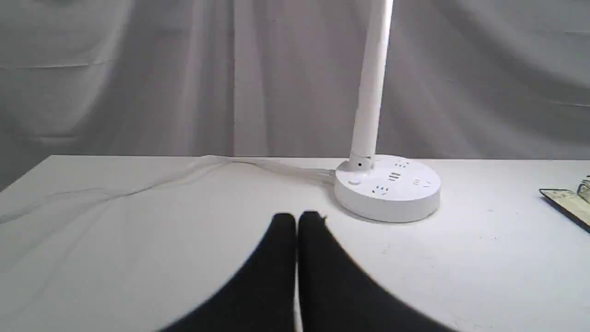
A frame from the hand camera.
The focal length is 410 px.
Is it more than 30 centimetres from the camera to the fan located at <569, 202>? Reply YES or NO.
YES
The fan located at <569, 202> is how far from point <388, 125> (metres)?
0.894 metres
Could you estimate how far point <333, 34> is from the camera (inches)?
53.0 inches
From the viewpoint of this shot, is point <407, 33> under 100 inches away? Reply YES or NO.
YES
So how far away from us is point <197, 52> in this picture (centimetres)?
138.0 centimetres
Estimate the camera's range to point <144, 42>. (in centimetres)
140.0 centimetres
